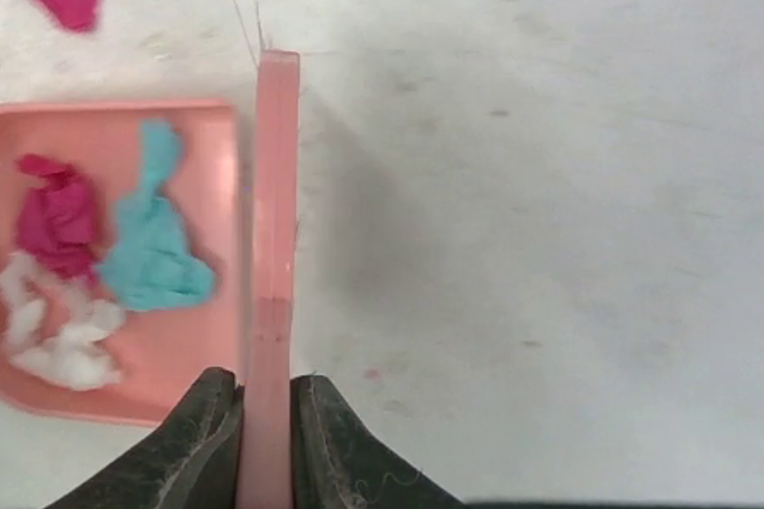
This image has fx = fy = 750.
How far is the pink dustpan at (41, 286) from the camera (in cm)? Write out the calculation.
Actual size ≈ 14.8 cm
Opposite edges: (41, 105), (41, 413)
Size in the image = 413 − 105 = 308 px
Distance from the camera = focal length × actual size ÷ size in the image = 750 × 14.8 ÷ 308 = 36.0 cm
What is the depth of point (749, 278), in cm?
32.6
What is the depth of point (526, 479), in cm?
36.7
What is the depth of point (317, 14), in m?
0.31
